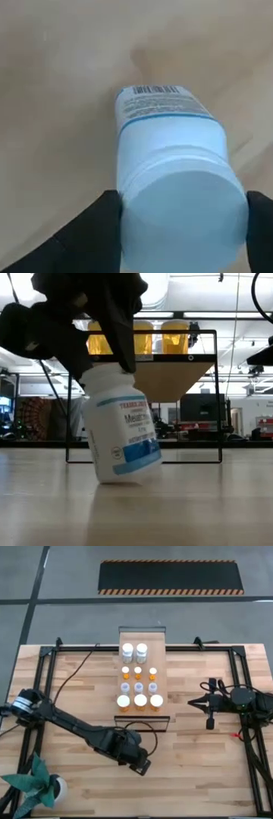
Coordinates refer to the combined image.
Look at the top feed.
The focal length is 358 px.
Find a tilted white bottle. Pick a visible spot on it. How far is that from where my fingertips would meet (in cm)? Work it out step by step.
Where the fingertips would meet: at (184, 207), depth ≈ 11.0 cm
Tilted white bottle: at (175, 185), depth ≈ 9.1 cm
Ahead = object depth − fingertip depth = 9.1 − 11.0 = -1.9 cm
Right of the fingertips ≈ -0.4 cm
Down from the fingertips ≈ -0.9 cm
Straight-line distance = √(ahead² + right² + down²) = √((-1.9)² + (-0.4)² + (-0.9)²) = 2.1 cm
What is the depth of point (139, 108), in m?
0.127
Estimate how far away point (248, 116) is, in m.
0.194
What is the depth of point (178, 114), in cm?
11.5
